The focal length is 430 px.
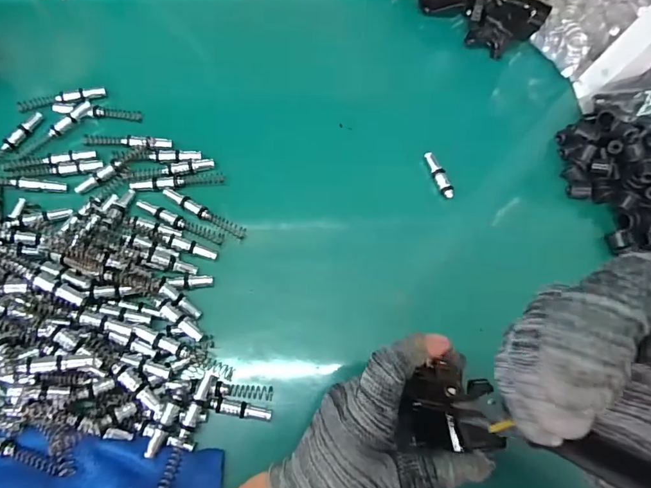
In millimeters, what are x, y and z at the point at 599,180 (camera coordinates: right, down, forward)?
(263, -63, 443)

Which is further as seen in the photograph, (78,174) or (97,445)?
(78,174)

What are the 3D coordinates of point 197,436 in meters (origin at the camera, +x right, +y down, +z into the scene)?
(-0.106, 0.157, 0.344)

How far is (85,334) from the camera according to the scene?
0.320 metres

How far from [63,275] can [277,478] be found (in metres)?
0.225

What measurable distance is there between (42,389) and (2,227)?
6.05 inches

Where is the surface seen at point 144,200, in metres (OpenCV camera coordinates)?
(-0.173, -0.041, 0.388)

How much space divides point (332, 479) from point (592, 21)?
0.506 metres

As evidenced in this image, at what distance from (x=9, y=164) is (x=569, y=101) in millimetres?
595

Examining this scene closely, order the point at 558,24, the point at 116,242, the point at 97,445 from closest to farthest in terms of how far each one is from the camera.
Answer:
the point at 97,445 → the point at 116,242 → the point at 558,24

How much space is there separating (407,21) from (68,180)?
43.5 centimetres

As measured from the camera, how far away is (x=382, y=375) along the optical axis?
26.1 centimetres

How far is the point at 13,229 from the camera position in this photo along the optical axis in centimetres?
35.6

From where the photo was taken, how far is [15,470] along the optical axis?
29.9 centimetres

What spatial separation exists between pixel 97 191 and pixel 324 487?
0.317 m

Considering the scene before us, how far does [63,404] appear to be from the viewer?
307mm

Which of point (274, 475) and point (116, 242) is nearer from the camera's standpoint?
point (274, 475)

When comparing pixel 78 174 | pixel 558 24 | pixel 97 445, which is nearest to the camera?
pixel 97 445

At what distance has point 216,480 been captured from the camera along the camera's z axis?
32.2 centimetres

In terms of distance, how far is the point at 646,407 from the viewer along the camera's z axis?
152 mm

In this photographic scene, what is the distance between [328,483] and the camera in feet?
0.863

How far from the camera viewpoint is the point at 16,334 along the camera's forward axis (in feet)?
1.031

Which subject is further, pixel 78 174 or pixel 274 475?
pixel 78 174
